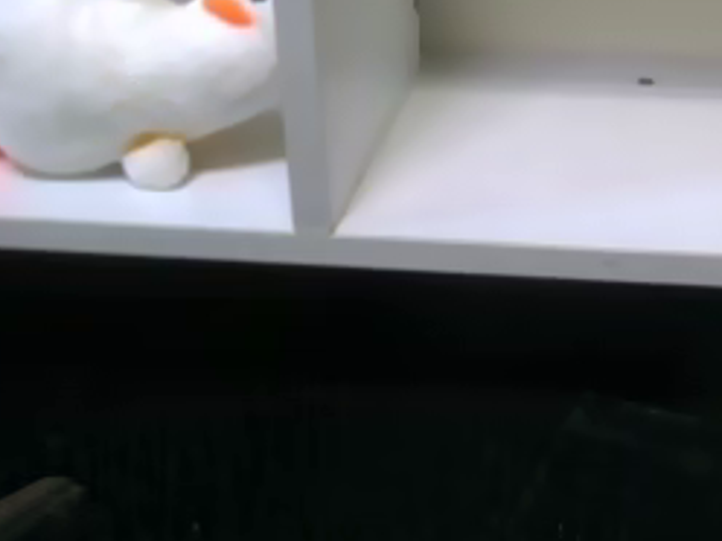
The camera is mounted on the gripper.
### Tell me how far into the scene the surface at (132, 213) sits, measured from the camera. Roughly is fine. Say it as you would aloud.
Three hundred forty millimetres.

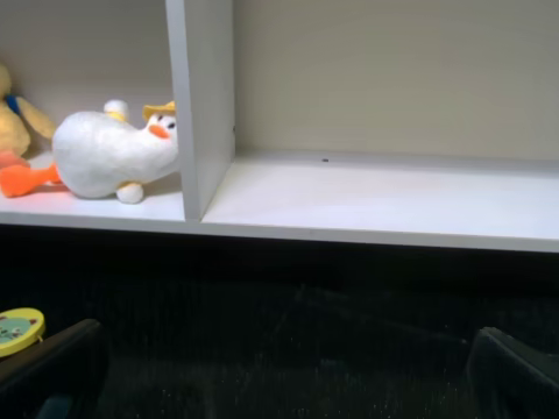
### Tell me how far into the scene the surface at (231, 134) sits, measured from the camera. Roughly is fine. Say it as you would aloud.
Four hundred thirty-eight millimetres.

